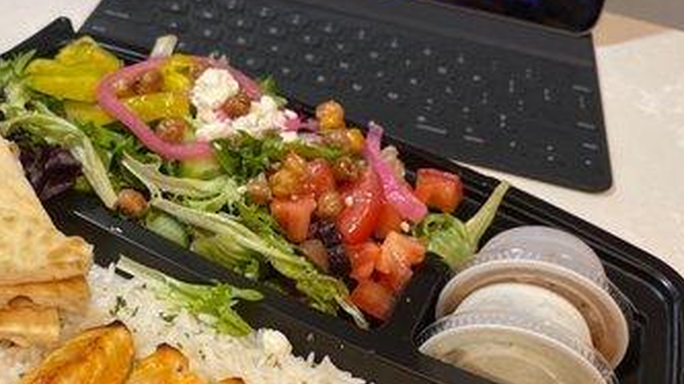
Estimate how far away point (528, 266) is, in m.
0.284
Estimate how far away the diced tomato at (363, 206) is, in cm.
31.9
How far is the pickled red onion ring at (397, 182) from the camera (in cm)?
32.6
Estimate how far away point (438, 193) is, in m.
0.328
